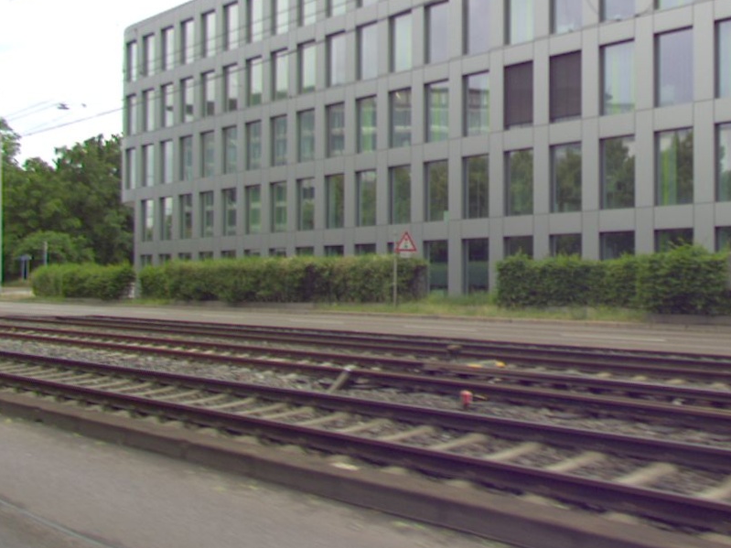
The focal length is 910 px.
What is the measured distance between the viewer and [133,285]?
167 ft

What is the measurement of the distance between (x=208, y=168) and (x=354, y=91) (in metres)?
15.2

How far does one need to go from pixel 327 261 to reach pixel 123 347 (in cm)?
1715

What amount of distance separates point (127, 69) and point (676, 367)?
5730 centimetres

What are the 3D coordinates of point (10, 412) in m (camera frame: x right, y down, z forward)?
(-3.67, 1.42, 10.49)

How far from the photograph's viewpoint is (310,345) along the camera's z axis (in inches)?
775

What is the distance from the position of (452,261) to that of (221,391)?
2860 centimetres

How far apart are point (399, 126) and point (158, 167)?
22106 millimetres

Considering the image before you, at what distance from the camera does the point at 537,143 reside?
36.1 meters

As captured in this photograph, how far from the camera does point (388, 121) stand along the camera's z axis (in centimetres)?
4366

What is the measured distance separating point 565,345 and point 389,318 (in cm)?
1336

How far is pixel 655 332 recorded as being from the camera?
75.1 feet

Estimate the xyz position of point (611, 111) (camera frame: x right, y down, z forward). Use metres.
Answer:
(9.37, -6.07, 33.86)

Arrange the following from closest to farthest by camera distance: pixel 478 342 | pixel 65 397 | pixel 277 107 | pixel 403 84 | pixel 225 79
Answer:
pixel 65 397 < pixel 478 342 < pixel 403 84 < pixel 277 107 < pixel 225 79

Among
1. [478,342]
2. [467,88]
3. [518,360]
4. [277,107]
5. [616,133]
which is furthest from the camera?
[277,107]

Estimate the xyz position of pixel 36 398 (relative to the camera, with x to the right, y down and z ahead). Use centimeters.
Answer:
(-396, 148, 1215)

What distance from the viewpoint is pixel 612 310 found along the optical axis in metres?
26.3

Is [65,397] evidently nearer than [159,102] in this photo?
Yes

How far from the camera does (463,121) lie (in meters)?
39.7

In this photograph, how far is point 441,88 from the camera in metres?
41.2

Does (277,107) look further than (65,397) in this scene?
Yes

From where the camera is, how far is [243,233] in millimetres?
53317

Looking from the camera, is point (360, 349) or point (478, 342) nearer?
point (360, 349)
